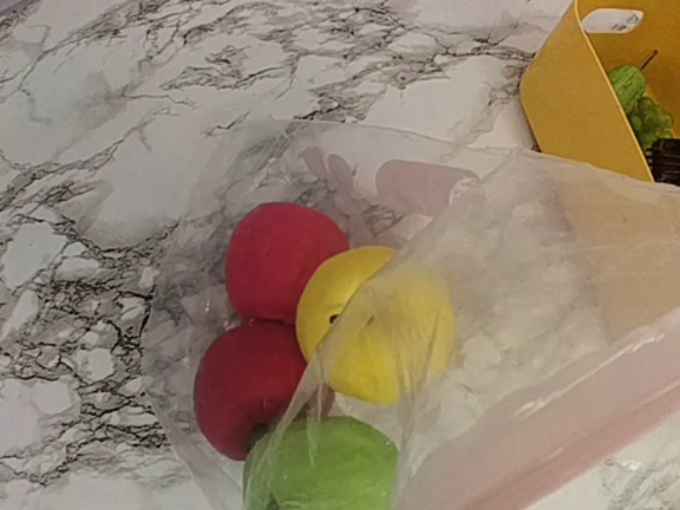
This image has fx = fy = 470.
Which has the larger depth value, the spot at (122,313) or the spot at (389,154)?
The spot at (389,154).

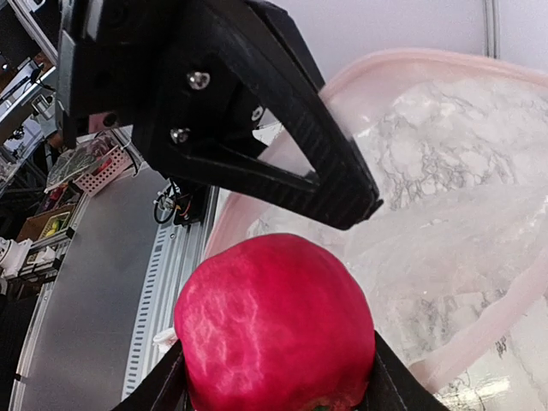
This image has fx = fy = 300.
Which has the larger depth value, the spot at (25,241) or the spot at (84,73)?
The spot at (25,241).

